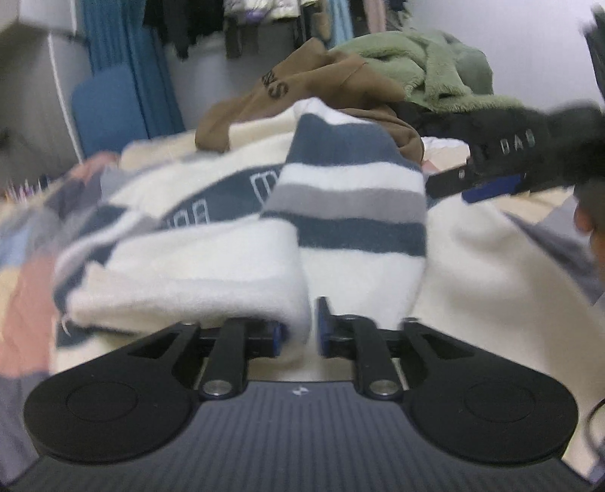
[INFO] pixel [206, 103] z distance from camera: 223.2 centimetres
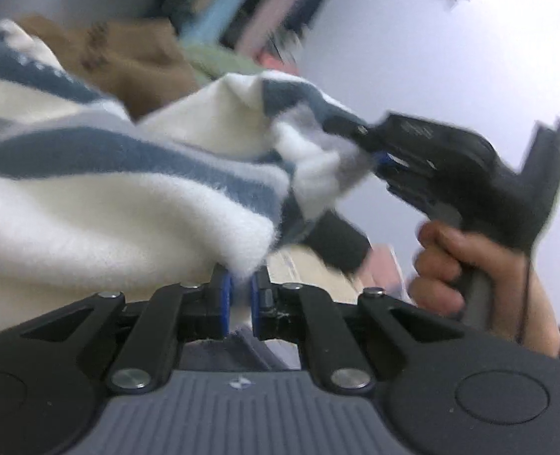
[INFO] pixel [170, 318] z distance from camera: 8.6 centimetres
